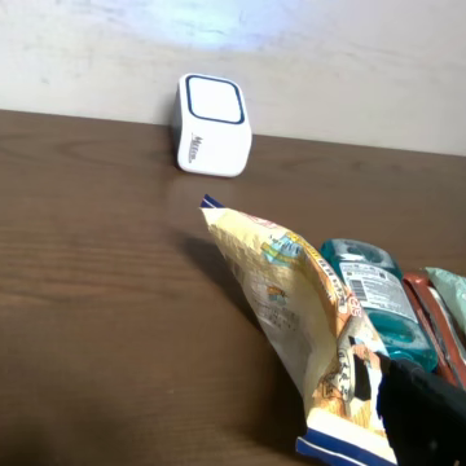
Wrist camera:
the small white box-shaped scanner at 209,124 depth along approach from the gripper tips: 0.430 metres
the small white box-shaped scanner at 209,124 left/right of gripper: Right
